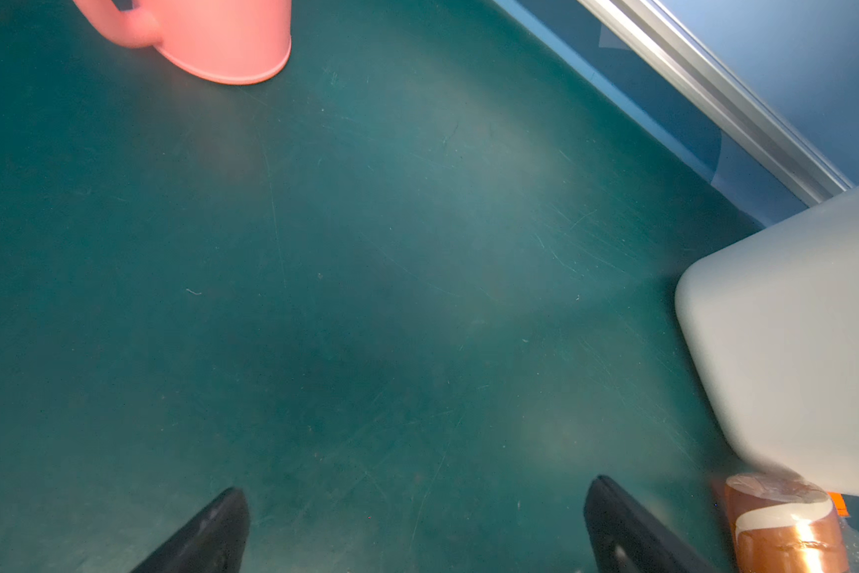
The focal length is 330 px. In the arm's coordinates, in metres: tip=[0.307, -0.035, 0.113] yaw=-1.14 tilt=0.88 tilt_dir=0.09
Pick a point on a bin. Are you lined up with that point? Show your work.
Bin: pixel (792, 340)
Going straight down, the gripper lands at: (341, 457)
Gap right in the image ≈ 0.304 m
Gap up in the image ≈ 0.065 m
Image right, in the arm's axes = (cos(yaw), sin(yaw)) = (cos(-1.14), sin(-1.14)) = (0.418, -0.909)
Image up, in the arm's axes = (-sin(yaw), cos(yaw)) = (0.909, 0.418)
Move = gap right · image right + gap up · image up = 0.304 · (0.418, -0.909) + 0.065 · (0.909, 0.418) = (0.186, -0.249) m
Target = tip + move = (0.307, -0.035) + (0.186, -0.249) = (0.493, -0.284) m
Length of the move = √(0.186² + (-0.249)²) = 0.311 m
Lined up (within 0.02 m)? 0.311 ≥ 0.02, so no
